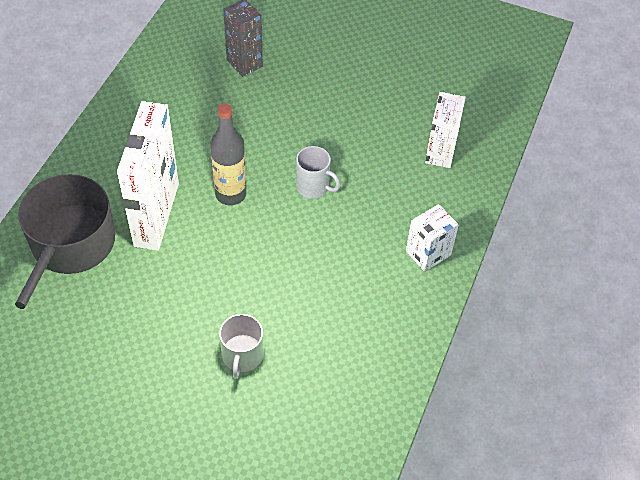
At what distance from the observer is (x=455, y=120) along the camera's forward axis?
2.33 meters

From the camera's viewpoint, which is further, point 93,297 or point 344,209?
point 344,209

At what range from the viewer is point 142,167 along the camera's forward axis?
2066 mm

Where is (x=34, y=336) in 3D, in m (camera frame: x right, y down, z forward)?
(-0.620, 0.210, 2.155)

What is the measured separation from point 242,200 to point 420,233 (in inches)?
17.79

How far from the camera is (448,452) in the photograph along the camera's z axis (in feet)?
9.03

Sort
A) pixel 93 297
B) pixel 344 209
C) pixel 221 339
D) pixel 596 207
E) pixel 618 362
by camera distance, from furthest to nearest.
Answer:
pixel 596 207
pixel 618 362
pixel 344 209
pixel 93 297
pixel 221 339

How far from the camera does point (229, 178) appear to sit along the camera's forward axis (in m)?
2.28

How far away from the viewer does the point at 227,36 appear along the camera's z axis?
255.4 centimetres

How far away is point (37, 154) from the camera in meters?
3.30

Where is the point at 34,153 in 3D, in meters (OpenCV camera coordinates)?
(-0.951, -0.288, 3.305)

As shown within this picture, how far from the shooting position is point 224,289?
2.24 m

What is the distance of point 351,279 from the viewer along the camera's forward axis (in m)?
2.26

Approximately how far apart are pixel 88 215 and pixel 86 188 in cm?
7.5

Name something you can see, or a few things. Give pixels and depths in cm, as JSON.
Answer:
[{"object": "pot", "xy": [65, 223], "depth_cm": 232.1}, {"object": "mug", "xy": [317, 180], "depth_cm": 233.2}]

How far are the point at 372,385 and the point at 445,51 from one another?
1.02m

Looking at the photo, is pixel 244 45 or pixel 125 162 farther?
pixel 244 45

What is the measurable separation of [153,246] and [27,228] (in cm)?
28.8
